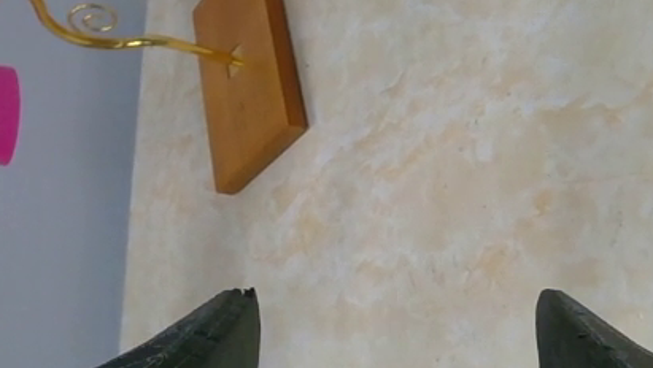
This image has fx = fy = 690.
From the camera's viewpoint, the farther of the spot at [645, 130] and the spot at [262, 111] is the spot at [262, 111].
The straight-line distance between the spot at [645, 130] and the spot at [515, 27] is 11.3 centimetres.
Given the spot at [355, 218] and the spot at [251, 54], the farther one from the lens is the spot at [251, 54].
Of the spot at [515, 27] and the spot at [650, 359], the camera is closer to the spot at [650, 359].
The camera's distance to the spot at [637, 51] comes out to 33.9 centimetres.
